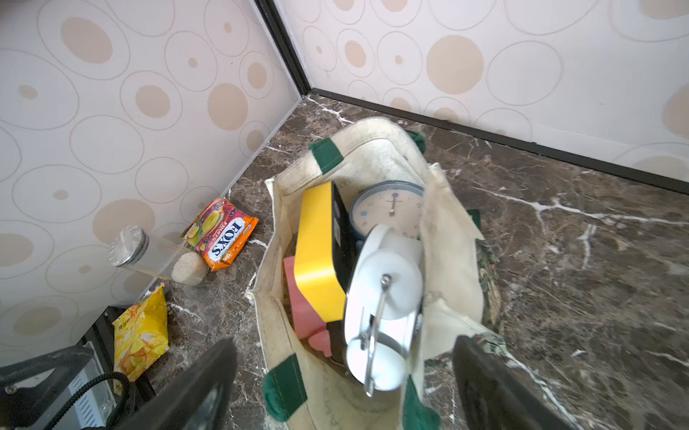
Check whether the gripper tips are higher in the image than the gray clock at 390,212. no
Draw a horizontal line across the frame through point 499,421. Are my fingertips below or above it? above
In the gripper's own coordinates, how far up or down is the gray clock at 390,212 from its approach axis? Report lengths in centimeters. 4.1 cm down
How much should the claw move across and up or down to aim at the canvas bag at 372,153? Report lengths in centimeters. 3.5 cm right / 1.5 cm up
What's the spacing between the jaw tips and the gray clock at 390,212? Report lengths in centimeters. 21.1 cm
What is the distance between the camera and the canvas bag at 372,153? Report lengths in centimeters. 30.7 cm
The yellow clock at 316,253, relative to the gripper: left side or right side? left
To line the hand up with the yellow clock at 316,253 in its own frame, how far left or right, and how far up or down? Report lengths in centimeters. 2.8 cm left / 5.4 cm down
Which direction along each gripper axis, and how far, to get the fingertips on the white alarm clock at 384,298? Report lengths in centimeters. 2.8 cm right / 3.5 cm down / 6.2 cm forward
